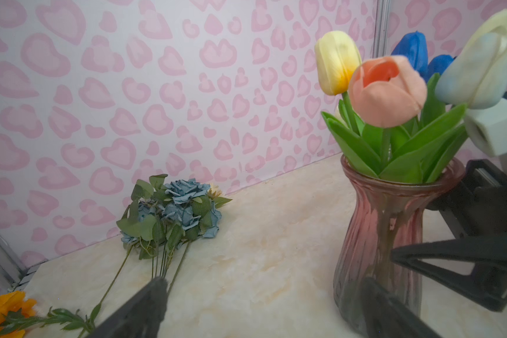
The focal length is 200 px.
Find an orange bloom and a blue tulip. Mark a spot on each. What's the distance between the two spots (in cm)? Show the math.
Orange bloom: pixel (386, 85), depth ~ 10.4 cm
Blue tulip: pixel (412, 47), depth ~ 18.0 cm
Difference in the image plane ~ 9.8 cm
Depth difference = 18.0 - 10.4 = 7.6 cm
Total distance = sqrt(difference in the image plane**2 + depth difference**2) = sqrt(9.8**2 + 7.6**2) = 12.4 cm
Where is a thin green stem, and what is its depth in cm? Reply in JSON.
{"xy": [189, 242], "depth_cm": 44.2}
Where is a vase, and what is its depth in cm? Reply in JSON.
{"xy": [386, 221], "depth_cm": 19.1}
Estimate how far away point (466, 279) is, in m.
0.164
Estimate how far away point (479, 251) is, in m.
0.140
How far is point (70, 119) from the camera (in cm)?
43.8
